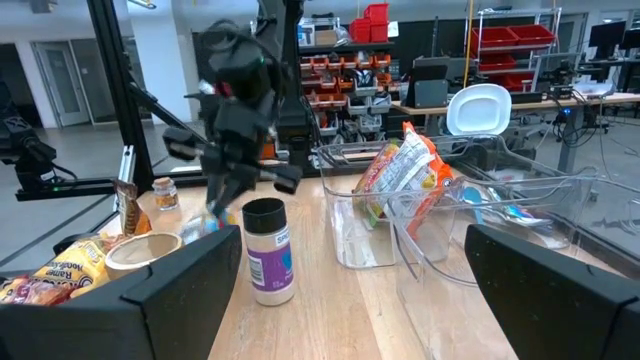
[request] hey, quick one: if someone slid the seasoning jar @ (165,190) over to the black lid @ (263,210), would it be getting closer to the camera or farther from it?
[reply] closer
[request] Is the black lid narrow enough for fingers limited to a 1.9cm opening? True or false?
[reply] false
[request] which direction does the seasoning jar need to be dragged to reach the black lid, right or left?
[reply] right
